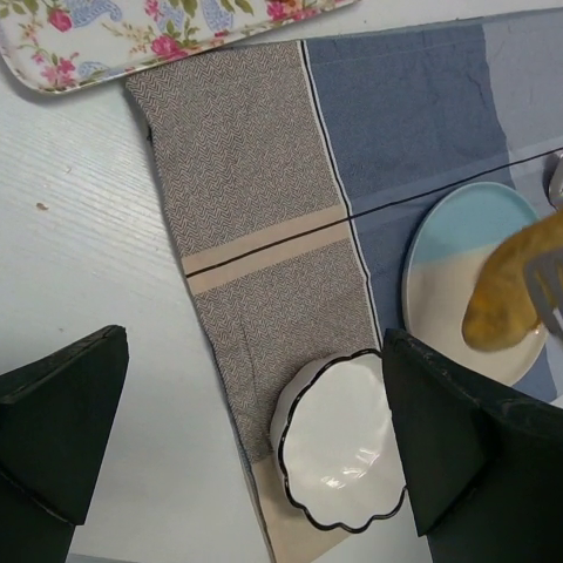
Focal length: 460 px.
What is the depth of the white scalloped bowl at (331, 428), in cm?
35.8
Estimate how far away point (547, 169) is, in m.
0.499
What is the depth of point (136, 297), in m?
0.320
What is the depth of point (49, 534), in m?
0.098
